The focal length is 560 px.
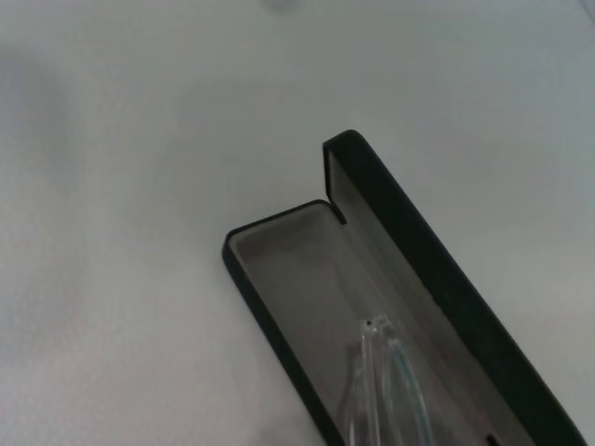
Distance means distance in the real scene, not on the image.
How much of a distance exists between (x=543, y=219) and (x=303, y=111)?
0.524 ft

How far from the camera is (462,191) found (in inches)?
13.19

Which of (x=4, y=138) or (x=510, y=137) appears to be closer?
(x=4, y=138)

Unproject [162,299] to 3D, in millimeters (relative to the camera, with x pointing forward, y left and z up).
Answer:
(246, 62, -33)

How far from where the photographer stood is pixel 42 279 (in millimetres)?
235

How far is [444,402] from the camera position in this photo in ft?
0.79

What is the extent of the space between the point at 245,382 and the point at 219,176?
104mm

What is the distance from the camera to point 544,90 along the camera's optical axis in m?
0.41

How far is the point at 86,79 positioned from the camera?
0.29 meters

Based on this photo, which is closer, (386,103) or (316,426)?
(316,426)

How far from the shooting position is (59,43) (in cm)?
29.7

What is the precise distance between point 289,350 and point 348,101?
6.57 inches

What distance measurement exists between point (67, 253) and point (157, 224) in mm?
40

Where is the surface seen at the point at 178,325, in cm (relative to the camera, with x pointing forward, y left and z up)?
(24.2, 5.4, -4.4)

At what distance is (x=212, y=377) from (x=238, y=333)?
2.2cm

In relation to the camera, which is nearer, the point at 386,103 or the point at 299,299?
the point at 299,299

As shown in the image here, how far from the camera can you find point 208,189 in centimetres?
28.1

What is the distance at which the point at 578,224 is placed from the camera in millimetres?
353

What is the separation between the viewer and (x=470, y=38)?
416 millimetres

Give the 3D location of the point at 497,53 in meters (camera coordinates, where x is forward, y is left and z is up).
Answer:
(0.417, -0.142, 0.126)

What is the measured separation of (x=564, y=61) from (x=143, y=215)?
349 millimetres
